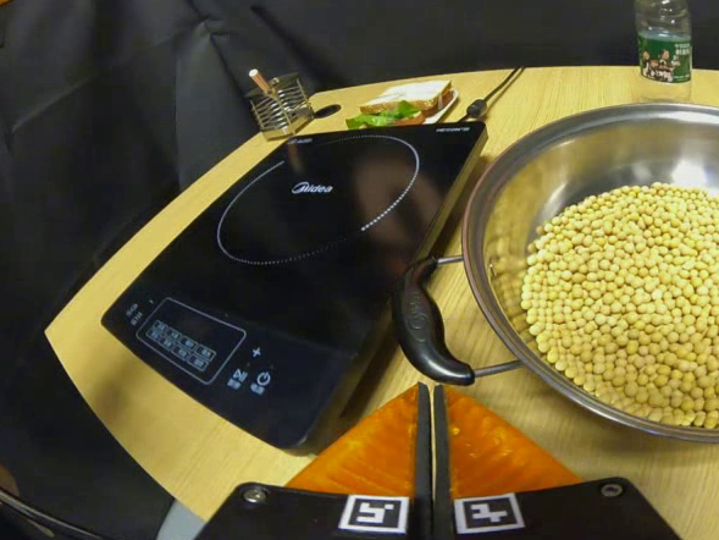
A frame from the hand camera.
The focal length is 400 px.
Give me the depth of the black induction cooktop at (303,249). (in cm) 28.5
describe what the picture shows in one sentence A gripper with orange fingers faces a wooden table holding a black Midea induction cooktop, a metal pan of yellow beans, a sandwich, a small wire holder and a bottle.
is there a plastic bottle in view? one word Yes
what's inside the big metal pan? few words Yellowish dried beans
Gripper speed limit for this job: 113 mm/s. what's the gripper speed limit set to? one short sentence The gripper speed limit is 113 mm/s.
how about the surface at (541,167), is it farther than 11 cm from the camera Yes
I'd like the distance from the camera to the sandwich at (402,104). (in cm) 45.4
